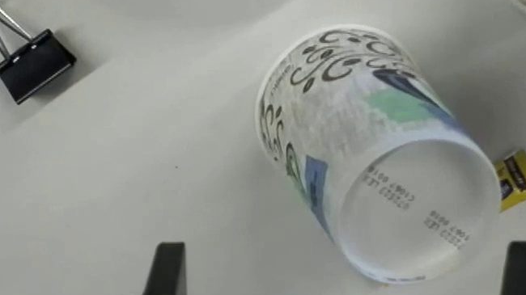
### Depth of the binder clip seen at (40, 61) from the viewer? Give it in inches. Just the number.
10.7

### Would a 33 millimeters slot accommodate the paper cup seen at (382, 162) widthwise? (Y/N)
N

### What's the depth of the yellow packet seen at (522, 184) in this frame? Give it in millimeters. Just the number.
335

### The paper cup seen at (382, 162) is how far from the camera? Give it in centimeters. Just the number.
20.8

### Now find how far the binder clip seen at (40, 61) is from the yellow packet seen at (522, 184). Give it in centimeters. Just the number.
26.5

